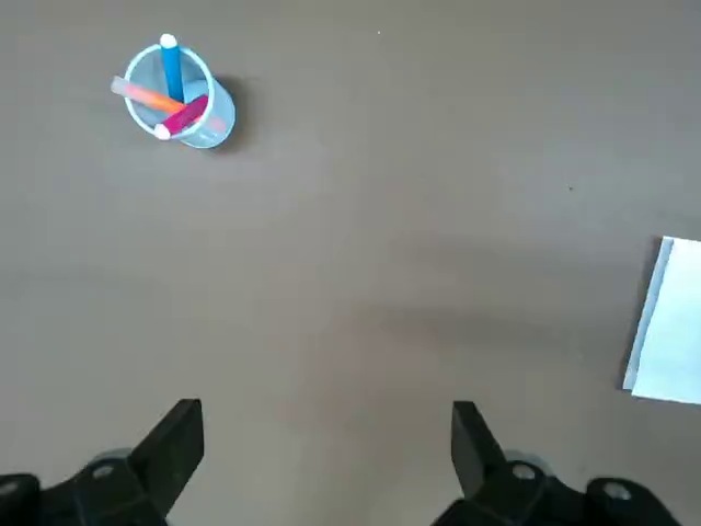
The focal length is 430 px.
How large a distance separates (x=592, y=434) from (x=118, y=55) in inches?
31.15

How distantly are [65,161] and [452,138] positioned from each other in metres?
0.486

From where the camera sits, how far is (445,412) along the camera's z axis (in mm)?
584

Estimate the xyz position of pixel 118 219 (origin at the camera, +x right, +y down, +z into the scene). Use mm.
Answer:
(-299, -63, 541)

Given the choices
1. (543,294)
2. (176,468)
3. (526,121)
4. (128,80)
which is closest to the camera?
(176,468)

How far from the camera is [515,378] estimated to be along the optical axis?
57.5 centimetres

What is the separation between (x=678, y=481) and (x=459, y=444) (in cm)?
68.3

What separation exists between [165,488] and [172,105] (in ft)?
1.419

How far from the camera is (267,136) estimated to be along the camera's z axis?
0.524 m

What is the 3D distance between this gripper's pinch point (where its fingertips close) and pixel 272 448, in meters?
0.493

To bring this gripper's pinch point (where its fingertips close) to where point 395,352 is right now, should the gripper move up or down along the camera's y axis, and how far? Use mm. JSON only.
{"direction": "down", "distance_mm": 61}

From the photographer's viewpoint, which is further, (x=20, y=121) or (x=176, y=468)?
(x=20, y=121)

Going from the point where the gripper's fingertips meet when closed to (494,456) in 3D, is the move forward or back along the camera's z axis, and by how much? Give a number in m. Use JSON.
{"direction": "back", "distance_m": 0.050}

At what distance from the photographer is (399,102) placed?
0.517 meters

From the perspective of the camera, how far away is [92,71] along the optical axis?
1.678 feet

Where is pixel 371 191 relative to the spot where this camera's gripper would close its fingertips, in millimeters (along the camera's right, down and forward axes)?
(33, -148, 379)

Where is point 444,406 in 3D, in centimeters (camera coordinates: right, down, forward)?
(12.6, 18.8, 58.2)

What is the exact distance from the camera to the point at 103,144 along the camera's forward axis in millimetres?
525

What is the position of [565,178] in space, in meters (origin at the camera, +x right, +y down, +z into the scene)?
(0.268, -0.114, 0.531)

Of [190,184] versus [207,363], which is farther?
[207,363]

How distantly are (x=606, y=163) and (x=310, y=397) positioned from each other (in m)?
0.488

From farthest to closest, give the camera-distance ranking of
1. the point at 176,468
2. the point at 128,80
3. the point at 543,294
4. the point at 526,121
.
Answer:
the point at 543,294
the point at 526,121
the point at 128,80
the point at 176,468

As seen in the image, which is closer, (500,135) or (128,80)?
(128,80)

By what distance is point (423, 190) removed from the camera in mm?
534

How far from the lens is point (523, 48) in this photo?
0.506m

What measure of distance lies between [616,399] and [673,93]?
1.311 feet

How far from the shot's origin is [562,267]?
550 millimetres
